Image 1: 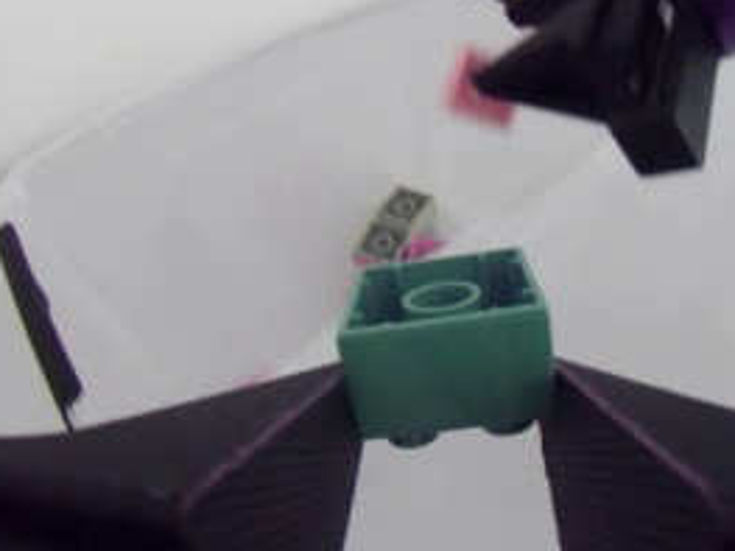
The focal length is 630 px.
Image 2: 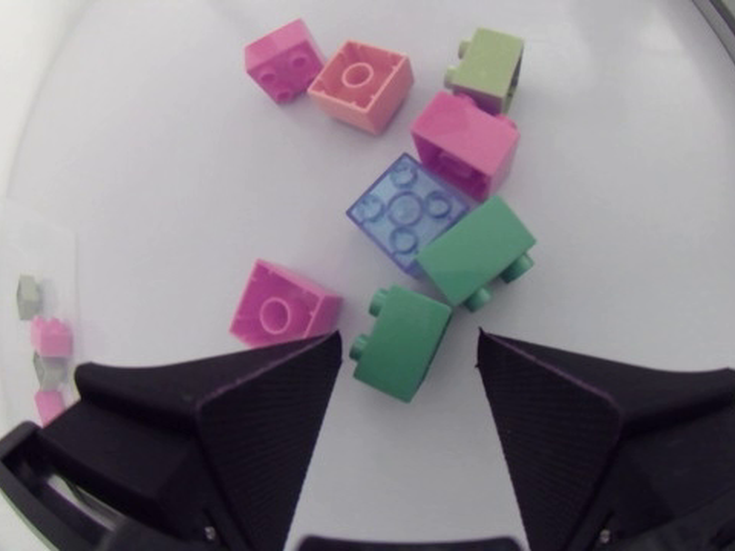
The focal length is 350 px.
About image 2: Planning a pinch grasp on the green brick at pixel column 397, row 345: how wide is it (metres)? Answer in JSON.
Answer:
{"estimate_m": 0.020}
